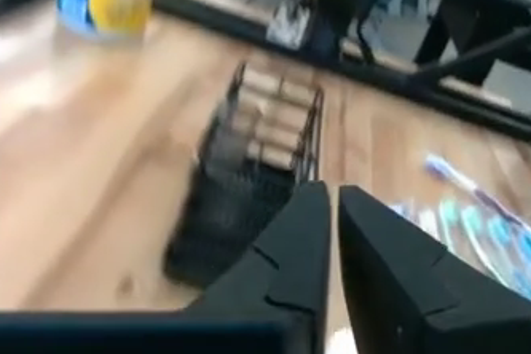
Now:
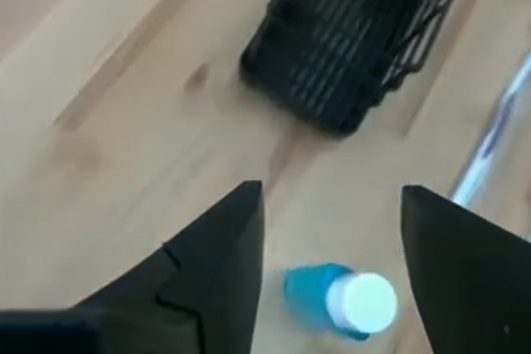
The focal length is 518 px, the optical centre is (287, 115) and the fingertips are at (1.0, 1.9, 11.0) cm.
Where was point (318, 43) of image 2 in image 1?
[224, 229]
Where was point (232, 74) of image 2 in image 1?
[156, 276]
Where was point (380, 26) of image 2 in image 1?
[269, 208]
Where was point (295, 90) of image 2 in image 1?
[213, 268]
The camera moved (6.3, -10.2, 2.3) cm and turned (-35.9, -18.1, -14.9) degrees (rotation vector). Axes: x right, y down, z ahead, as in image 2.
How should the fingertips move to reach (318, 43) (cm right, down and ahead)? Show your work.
Same point in image 1: (224, 229)
Lens distortion: small
Without the rotation = (224, 229) rotated by (35.9, 18.1, 14.9) degrees = (411, -109)
Shift in y = -109 - 43 = -152 px
Pixels from centre = -109 - 115 = -224 px
Depth = (focal length * move down - pixels from centre * move ahead) / shift = (518 * (-10.2) - (-224) * 2.3) / (-152) = (-5283.6 - (-515.2)) / (-152) = -4768.4 / (-152) = 31.4 cm
Right of the camera = (x - centre x) * depth / focal length = (318 - 287) * 31.4 / 518 = 1.9 cm
Down from the camera = (y - centre y) * depth / focal length = (43 - 115) * 31.4 / 518 = -4.4 cm
From the fingertips = (right, down, depth) - fingertips = (1.9, -4.4, 31.4) - (1.0, 1.9, 11.0) = (0.9, -6.3, 20.4) cm
Is that point where the fingertips would close? no
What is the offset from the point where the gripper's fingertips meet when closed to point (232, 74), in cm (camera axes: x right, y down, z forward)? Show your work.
Same point in image 1: (156, 276)
Lens distortion: small
Without the rotation = (156, 276) rotated by (35.9, 18.1, 14.9) degrees = (332, -76)
Shift in y = -76 - 74 = -150 px
Pixels from centre = -76 - 115 = -191 px
Depth = (focal length * move down - pixels from centre * move ahead) / shift = (518 * (-10.2) - (-191) * 2.3) / (-150) = (-5283.6 - (-439.3)) / (-150) = -4844.3 / (-150) = 32.3 cm
Right of the camera = (x - centre x) * depth / focal length = (232 - 287) * 32.3 / 518 = -3.4 cm
Down from the camera = (y - centre y) * depth / focal length = (74 - 115) * 32.3 / 518 = -2.6 cm
From the fingertips = (right, down, depth) - fingertips = (-3.4, -2.6, 32.3) - (1.0, 1.9, 11.0) = (-4.4, -4.5, 21.3) cm
Is that point where the fingertips would close? no
